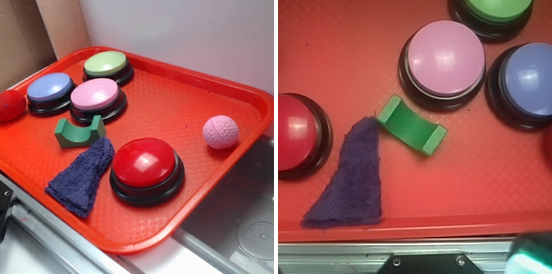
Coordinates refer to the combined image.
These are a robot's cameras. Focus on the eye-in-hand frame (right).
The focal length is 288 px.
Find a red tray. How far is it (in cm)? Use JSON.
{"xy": [338, 15], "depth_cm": 29.3}
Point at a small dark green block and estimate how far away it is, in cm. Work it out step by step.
Position in the image: (411, 125)
Edges: (384, 108), (438, 145)
Apparent size = sqrt((438 - 384)^2 + (145 - 108)^2) = 65 px
Physical size ≈ 6.0 cm
Depth = focal length * physical size / apparent size = 288 * 6.0 / 65 = 26.6 cm
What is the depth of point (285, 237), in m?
0.27
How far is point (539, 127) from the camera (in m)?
0.28
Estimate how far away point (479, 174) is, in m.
0.29
